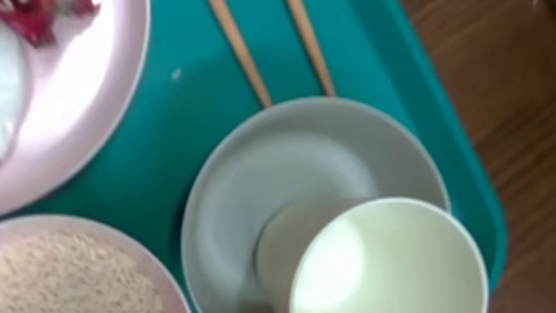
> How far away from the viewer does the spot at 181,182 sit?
Roughly 28.9 cm
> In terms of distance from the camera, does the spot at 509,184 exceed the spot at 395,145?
Yes
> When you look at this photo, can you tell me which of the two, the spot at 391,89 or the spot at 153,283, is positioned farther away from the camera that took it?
The spot at 391,89
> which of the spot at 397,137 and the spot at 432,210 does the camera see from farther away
The spot at 397,137
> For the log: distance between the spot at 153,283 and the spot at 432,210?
Roughly 12.3 cm
